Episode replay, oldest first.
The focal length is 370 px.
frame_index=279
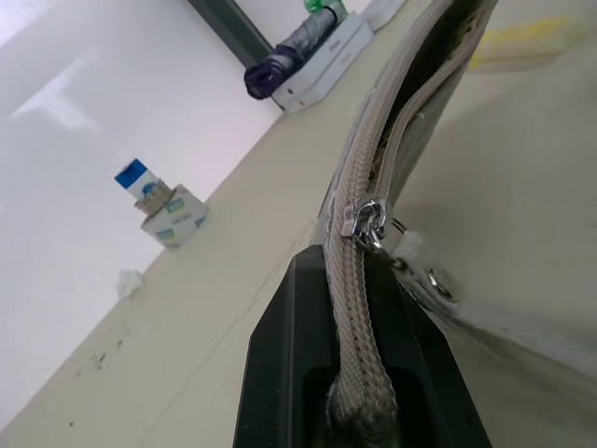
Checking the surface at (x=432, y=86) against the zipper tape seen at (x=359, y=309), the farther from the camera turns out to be the surface at (x=432, y=86).
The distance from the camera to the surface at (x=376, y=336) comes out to 6.2 centimetres.
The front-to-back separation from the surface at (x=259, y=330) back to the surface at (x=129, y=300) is 49.3 centimetres.
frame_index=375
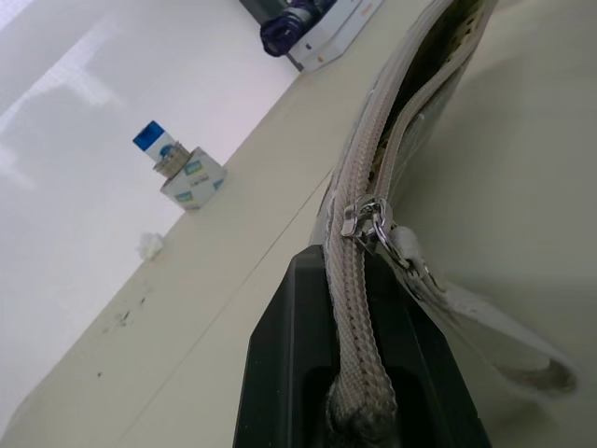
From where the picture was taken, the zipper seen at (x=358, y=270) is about 6.9 centimetres away.
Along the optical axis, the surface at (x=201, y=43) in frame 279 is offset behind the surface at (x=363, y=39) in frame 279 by 32.5 centimetres.
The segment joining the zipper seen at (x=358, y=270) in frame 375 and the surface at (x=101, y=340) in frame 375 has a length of 52.6 centimetres.
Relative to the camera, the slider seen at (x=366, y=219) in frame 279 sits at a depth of 7.2 centimetres.
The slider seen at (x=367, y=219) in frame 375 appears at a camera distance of 7.4 centimetres.
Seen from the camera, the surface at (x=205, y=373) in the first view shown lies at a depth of 26.6 centimetres.
